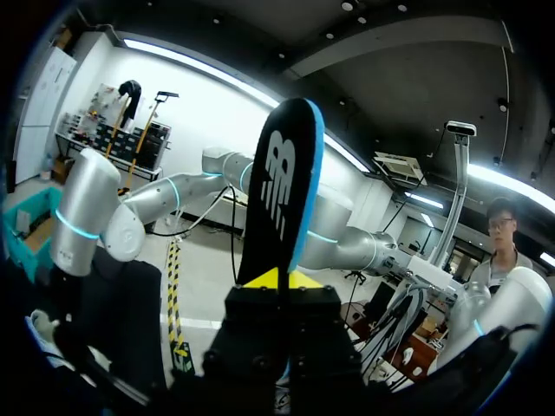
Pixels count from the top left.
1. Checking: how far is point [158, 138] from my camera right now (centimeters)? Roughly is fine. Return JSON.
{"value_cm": 208}
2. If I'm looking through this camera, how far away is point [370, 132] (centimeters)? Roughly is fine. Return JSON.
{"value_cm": 392}
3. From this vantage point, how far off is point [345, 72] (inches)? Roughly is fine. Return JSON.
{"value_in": 95}
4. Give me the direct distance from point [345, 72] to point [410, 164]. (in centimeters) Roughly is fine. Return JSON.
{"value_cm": 235}
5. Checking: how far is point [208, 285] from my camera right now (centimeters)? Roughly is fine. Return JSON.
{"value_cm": 173}
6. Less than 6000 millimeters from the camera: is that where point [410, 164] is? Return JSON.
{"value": true}
